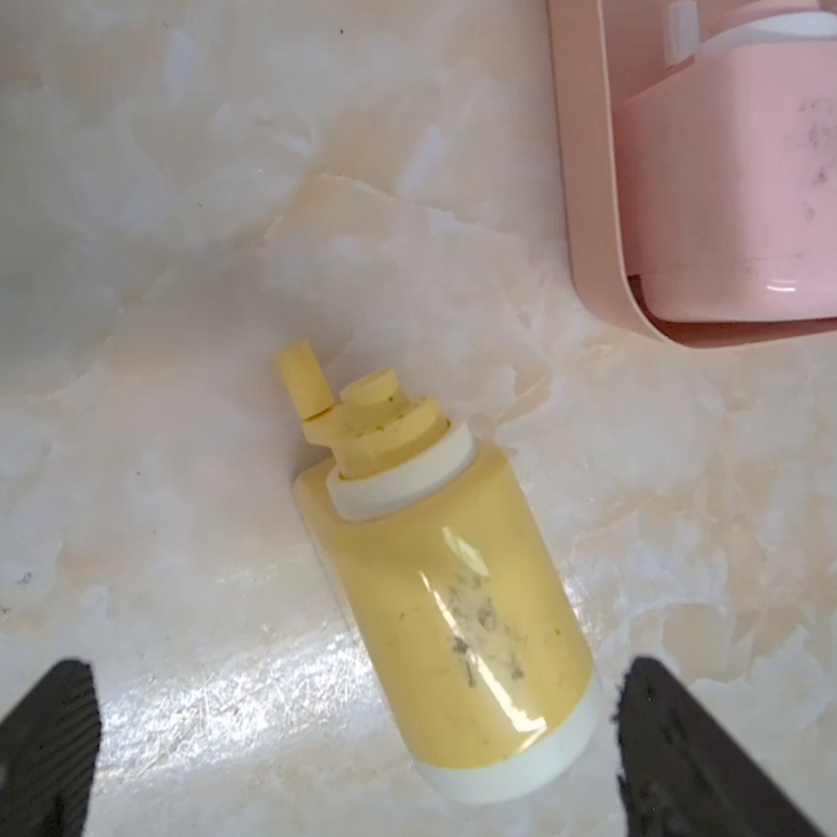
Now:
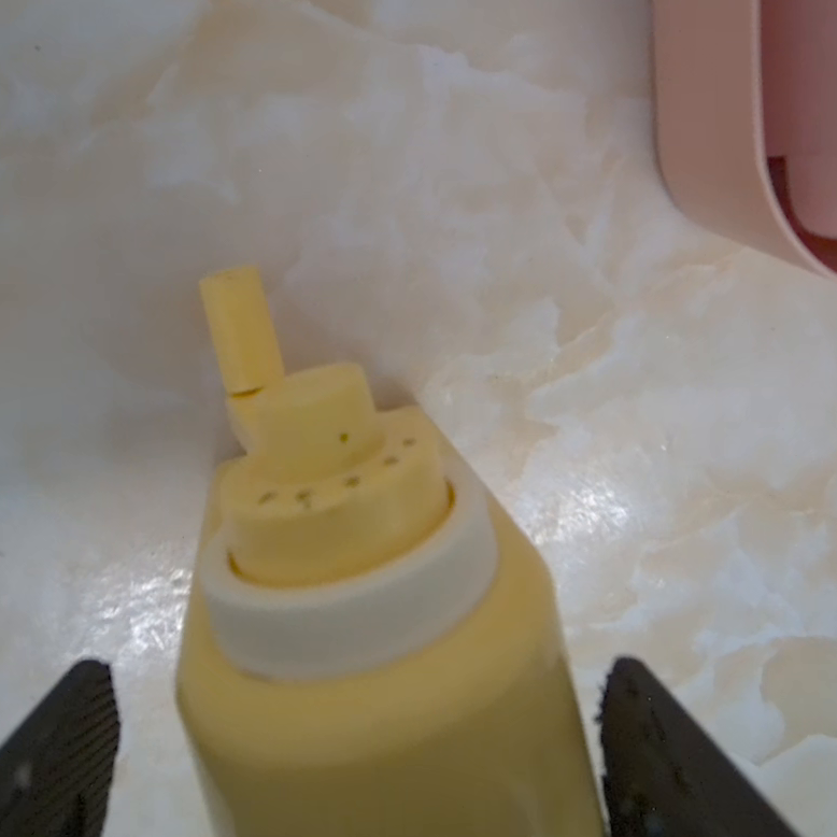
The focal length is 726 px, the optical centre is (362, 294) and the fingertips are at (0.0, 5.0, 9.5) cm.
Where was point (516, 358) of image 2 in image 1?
[490, 403]
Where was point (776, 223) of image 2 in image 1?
[635, 312]
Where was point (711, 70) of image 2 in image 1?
[597, 226]
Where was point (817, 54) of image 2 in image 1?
[650, 220]
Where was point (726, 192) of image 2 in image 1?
[610, 295]
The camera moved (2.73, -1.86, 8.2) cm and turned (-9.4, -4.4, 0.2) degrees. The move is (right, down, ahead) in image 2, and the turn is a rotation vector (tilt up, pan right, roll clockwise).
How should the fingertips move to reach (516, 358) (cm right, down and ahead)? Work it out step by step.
Match in image 1: (490, 403)
Lens distortion: small, but non-square pixels can throw off triangulation
Depth ~ 15.4 cm
Right of the camera = (x - centre x) * depth / focal length = (516 - 362) * 15.4 / 726 = 3.3 cm
Down from the camera = (y - centre y) * depth / focal length = (358 - 294) * 15.4 / 726 = 1.4 cm
From the fingertips = (right, down, depth) - fingertips = (3.3, 1.4, 15.4) - (0.0, 5.0, 9.5) = (3.3, -3.6, 5.9) cm
Between the fingers? no
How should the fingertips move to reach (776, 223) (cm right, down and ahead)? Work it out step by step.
Match in image 1: (635, 312)
Lens distortion: small
Corrected for the turn = (635, 312) rotated by (9.4, 4.4, -0.2) degrees = (704, 190)
Disparity in x = 704 - 776 = -72 px
Pixels from centre = 704 - 362 = 342 px
Depth = (focal length * move right - pixels from centre * move ahead) / disparity = (726 * 2.73 - 342 * 8.2) / (-72) = (1981.98 - 2804.4) / (-72) = -822.42 / (-72) = 11.4 cm
Right of the camera = (x - centre x) * depth / focal length = (776 - 362) * 11.4 / 726 = 6.5 cm
Down from the camera = (y - centre y) * depth / focal length = (223 - 294) * 11.4 / 726 = -1.1 cm
From the fingertips = (right, down, depth) - fingertips = (6.5, -1.1, 11.4) - (0.0, 5.0, 9.5) = (6.5, -6.1, 1.9) cm
Between the fingers? no
